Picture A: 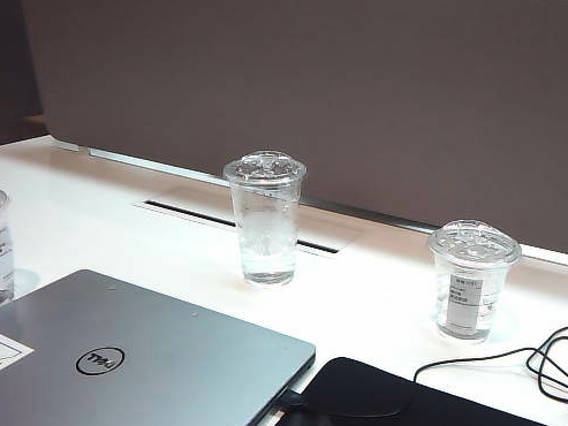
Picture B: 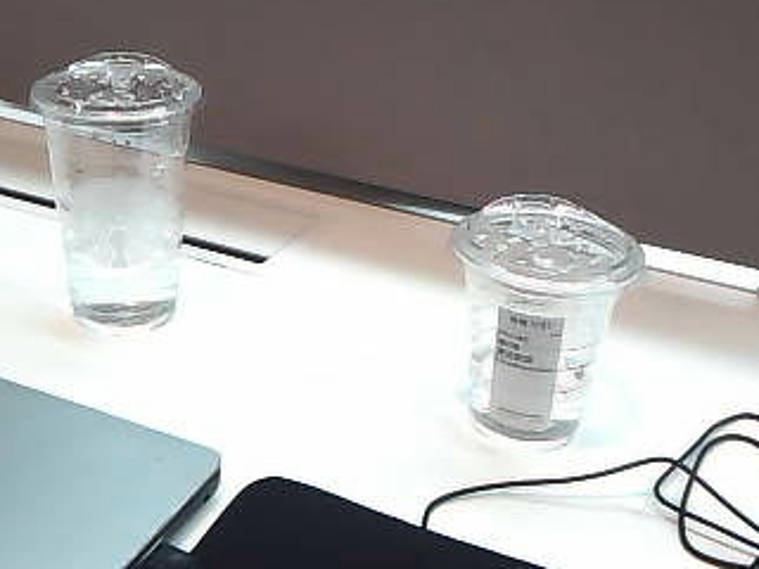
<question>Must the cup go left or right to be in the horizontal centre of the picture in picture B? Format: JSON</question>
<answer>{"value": "left"}</answer>
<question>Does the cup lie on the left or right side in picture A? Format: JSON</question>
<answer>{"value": "right"}</answer>
